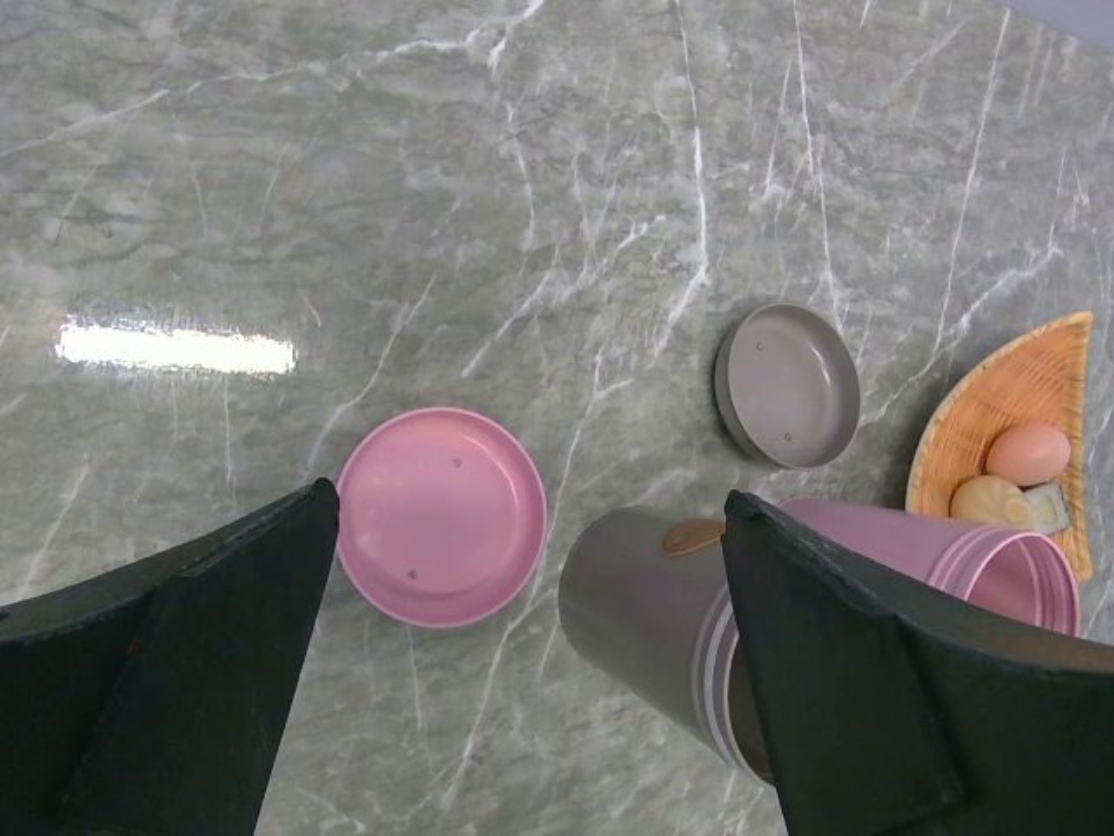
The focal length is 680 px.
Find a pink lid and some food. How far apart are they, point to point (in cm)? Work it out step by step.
Pink lid: pixel (442, 495), depth ≈ 37.0 cm
Food: pixel (1031, 453), depth ≈ 52.9 cm
Gap in the image plane ≈ 43.5 cm
Depth gap = 52.9 - 37.0 = 15.9 cm
Distance = √(gap in the image plane² + depth gap²) = √(43.5² + 15.9²) = 46.3 cm
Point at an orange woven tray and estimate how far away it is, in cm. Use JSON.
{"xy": [1031, 382], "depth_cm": 54.6}
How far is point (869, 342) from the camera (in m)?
0.511
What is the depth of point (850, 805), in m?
0.085
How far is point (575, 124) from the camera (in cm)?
40.8
